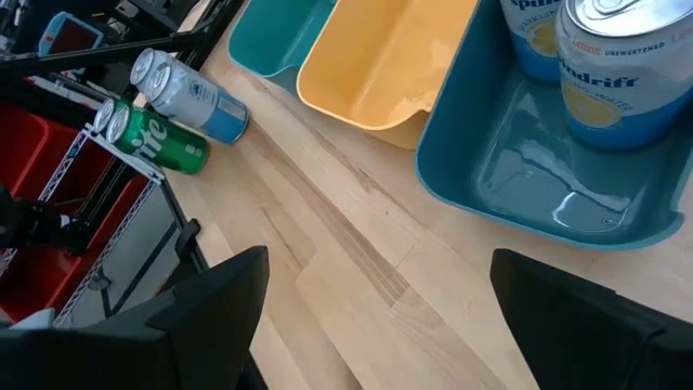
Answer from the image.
**Gust hitting the blue tray at <504, 166> on its outward-facing side: would it move left or right in the photo?**
left

**If this photo were mirrored left to right, would the part of the blue tray at <504, 166> end up on the left half?**
yes

